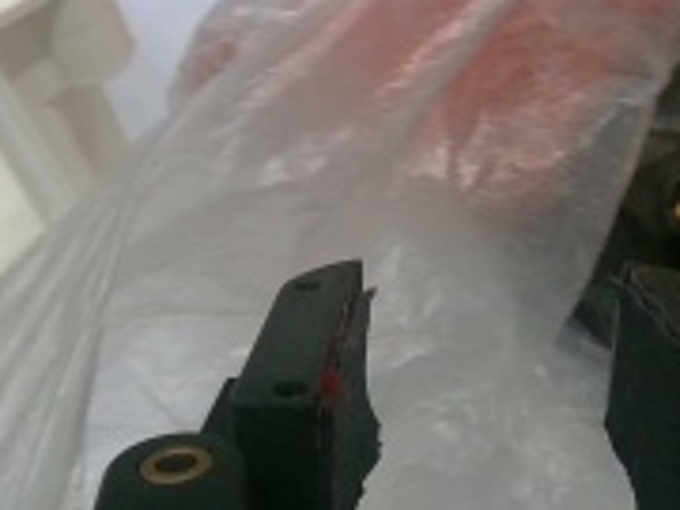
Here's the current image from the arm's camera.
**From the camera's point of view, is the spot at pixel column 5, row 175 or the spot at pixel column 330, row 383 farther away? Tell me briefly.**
That's the spot at pixel column 5, row 175.

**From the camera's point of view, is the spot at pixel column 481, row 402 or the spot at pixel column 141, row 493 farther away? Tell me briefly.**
That's the spot at pixel column 481, row 402.

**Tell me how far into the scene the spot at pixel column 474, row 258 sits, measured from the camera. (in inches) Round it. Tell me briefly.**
8 inches or so.

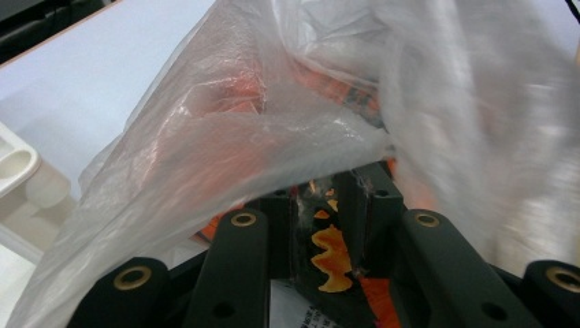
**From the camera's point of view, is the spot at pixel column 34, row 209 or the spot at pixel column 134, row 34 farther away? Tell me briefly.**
That's the spot at pixel column 134, row 34.

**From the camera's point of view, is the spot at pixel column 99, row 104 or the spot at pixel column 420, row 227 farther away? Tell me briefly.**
That's the spot at pixel column 99, row 104.

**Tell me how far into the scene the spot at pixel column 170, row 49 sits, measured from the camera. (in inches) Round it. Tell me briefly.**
13 inches or so.

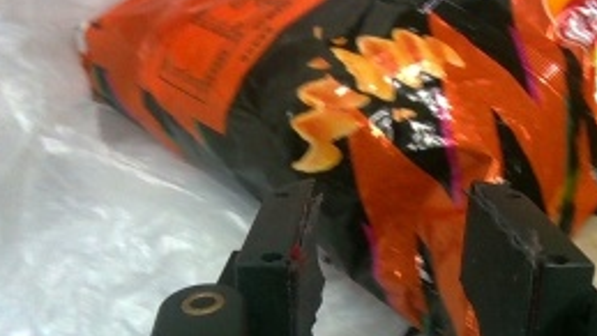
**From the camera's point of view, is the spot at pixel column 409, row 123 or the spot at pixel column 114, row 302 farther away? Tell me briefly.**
That's the spot at pixel column 114, row 302.

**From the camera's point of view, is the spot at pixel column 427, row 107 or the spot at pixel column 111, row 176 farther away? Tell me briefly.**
That's the spot at pixel column 111, row 176.

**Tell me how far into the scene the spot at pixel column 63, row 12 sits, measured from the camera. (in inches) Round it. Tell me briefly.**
12 inches or so.

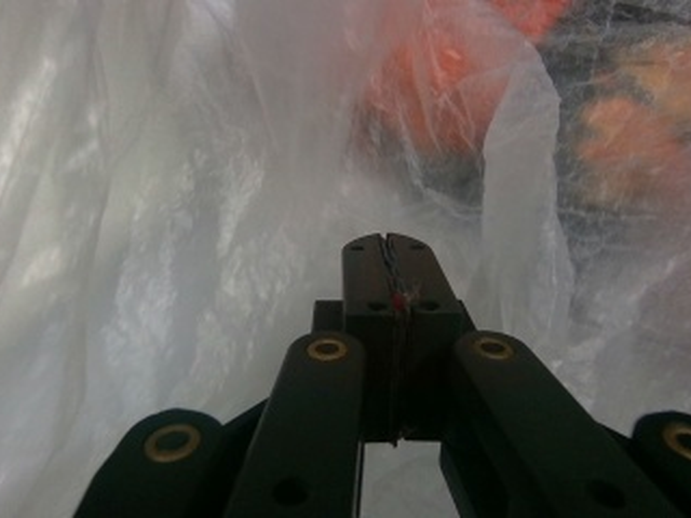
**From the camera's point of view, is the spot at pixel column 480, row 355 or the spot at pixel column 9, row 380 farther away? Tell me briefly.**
That's the spot at pixel column 9, row 380.

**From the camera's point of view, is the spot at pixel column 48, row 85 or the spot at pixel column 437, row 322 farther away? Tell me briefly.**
That's the spot at pixel column 48, row 85.

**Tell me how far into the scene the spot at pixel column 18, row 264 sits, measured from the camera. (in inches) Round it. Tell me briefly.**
7 inches or so.

